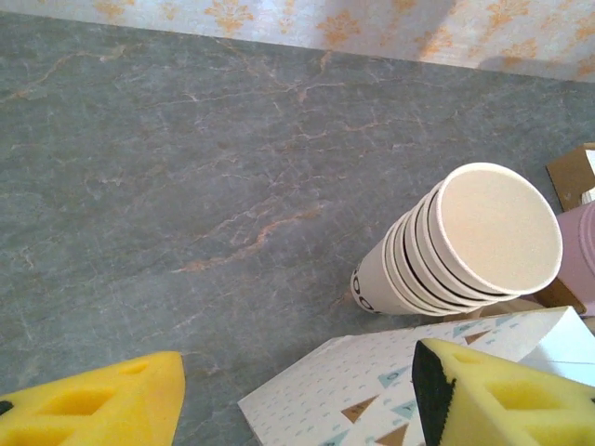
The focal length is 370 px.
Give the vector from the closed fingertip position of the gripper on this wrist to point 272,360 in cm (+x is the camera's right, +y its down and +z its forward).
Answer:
(-2.1, 9.9, 26.4)

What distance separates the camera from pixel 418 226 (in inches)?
9.73

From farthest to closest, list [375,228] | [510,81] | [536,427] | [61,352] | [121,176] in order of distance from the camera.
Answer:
1. [510,81]
2. [375,228]
3. [121,176]
4. [61,352]
5. [536,427]

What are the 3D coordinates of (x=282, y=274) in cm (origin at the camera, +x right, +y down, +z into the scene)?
(-1.1, 5.4, 38.9)

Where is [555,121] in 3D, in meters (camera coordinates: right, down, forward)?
(0.411, -0.161, 0.566)

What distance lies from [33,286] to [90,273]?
0.161 ft

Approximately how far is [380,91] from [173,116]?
282 millimetres

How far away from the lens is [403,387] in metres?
0.16

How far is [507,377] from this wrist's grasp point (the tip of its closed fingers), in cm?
4.7

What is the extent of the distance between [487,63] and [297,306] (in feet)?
1.59

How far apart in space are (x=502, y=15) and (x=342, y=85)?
0.23 metres

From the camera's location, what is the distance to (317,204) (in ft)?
1.40

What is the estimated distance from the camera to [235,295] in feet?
1.22

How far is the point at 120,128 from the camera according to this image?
0.41 metres

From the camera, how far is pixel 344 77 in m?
0.50

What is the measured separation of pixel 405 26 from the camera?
0.49 metres

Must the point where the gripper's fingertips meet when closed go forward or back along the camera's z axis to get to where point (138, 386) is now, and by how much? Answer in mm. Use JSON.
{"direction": "back", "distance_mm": 22}

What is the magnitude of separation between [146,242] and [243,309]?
0.392 ft

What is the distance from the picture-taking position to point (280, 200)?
0.42 m

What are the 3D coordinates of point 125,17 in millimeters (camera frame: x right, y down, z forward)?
(-208, -256, 447)

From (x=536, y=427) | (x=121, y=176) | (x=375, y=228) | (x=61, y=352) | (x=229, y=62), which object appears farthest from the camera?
(x=229, y=62)

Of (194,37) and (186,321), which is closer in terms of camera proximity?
(186,321)

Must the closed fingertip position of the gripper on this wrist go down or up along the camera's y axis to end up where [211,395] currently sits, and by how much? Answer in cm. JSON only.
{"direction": "down", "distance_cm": 12.4}

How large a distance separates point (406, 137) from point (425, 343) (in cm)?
44.7

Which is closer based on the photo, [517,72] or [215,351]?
[215,351]

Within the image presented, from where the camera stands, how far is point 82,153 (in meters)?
0.39

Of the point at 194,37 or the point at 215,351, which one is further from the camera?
the point at 194,37
